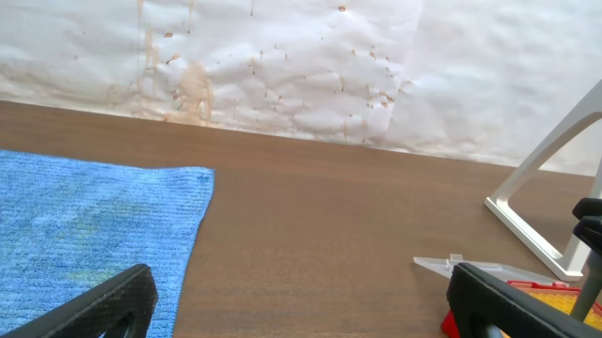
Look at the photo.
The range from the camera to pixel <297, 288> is 303 millimeters.
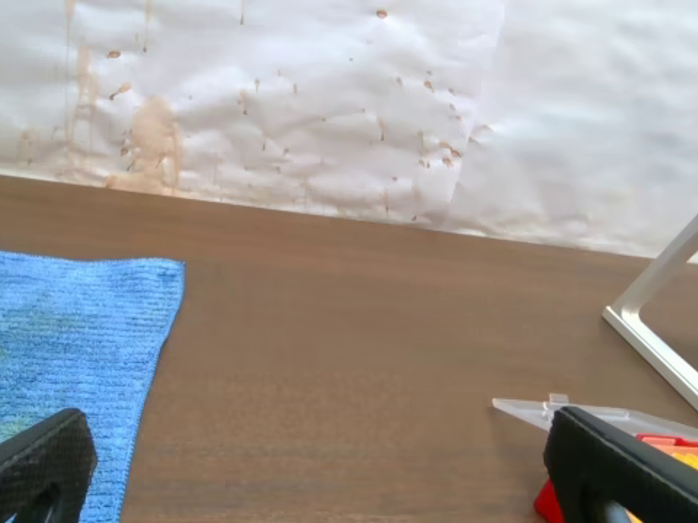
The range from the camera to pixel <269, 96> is 558 millimeters.
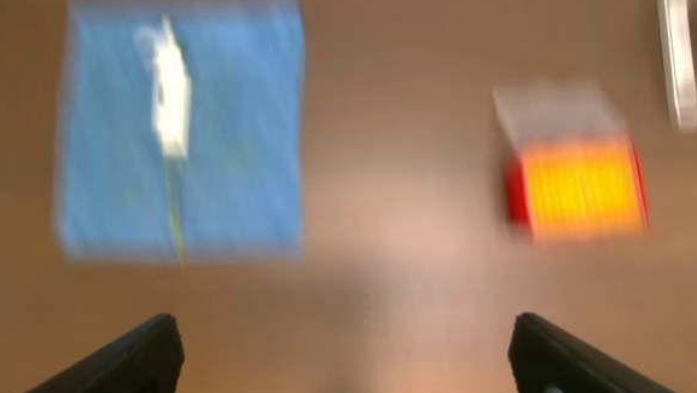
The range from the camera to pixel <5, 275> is 471 millimeters.
